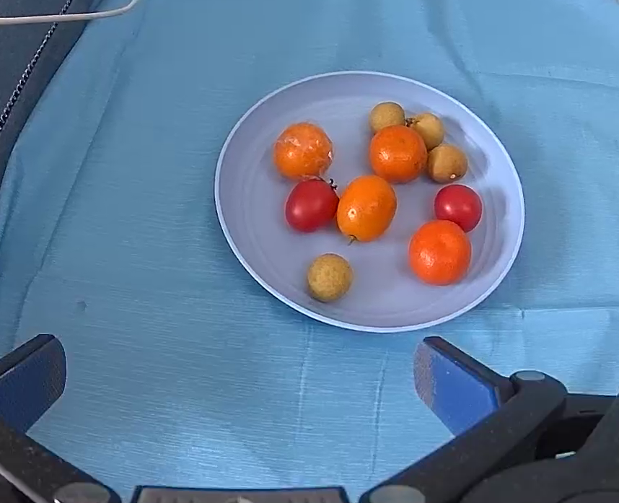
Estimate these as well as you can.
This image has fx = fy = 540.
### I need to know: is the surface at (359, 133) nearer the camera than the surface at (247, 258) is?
no

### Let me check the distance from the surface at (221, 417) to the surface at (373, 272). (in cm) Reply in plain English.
The surface at (373, 272) lies at a distance from the surface at (221, 417) of about 11.9cm.

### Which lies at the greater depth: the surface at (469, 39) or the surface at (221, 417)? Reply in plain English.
Of the surface at (469, 39) and the surface at (221, 417), the one sitting further away is the surface at (469, 39).

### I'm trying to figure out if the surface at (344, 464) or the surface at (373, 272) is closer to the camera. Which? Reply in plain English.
Of the surface at (344, 464) and the surface at (373, 272), the camera is closer to the surface at (344, 464).

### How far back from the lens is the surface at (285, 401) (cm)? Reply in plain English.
Measured from the camera, the surface at (285, 401) is 28.0cm away.

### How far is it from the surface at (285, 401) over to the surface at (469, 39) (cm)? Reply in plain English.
Measured in 3D, the distance from the surface at (285, 401) to the surface at (469, 39) is 33.4cm.

